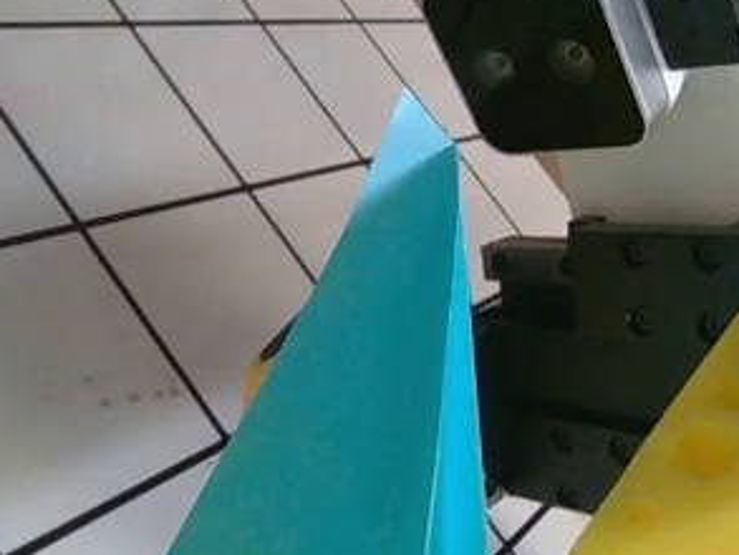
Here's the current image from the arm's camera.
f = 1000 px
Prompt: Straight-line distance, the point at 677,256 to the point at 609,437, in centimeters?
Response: 4.5 cm

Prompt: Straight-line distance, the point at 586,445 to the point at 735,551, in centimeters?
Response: 9.1 cm

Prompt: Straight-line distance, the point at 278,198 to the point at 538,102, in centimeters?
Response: 28.9 cm

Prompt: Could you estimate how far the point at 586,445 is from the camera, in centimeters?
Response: 22.2 cm

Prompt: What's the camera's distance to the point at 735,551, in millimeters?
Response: 131 mm

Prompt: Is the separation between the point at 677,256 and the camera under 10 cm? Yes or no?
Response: No

